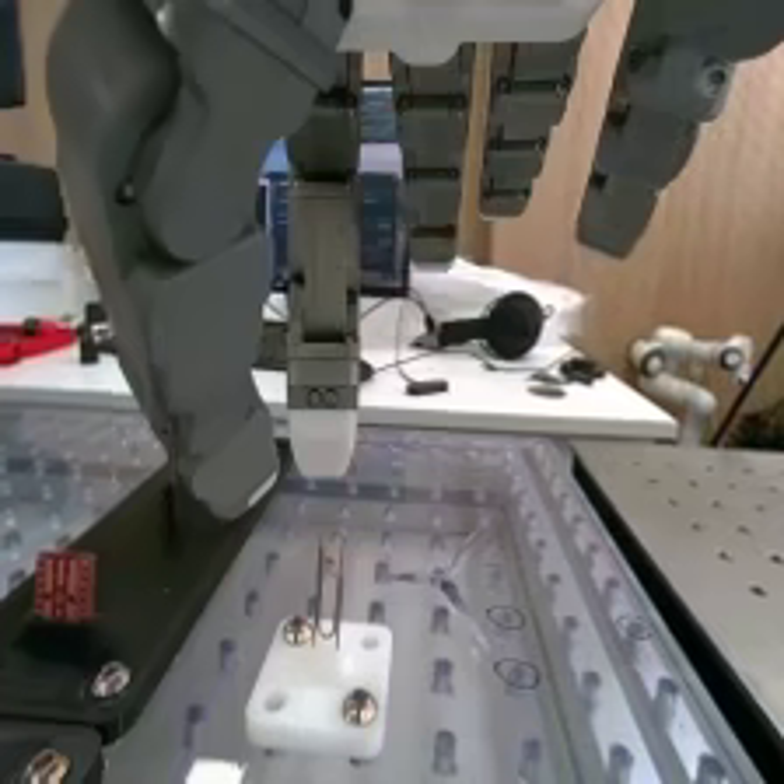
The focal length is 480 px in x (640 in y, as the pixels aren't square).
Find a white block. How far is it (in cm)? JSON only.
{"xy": [299, 698], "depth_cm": 13.9}
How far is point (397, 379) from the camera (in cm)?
76.9
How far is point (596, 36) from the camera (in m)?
2.155
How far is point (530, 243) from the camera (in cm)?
237.6
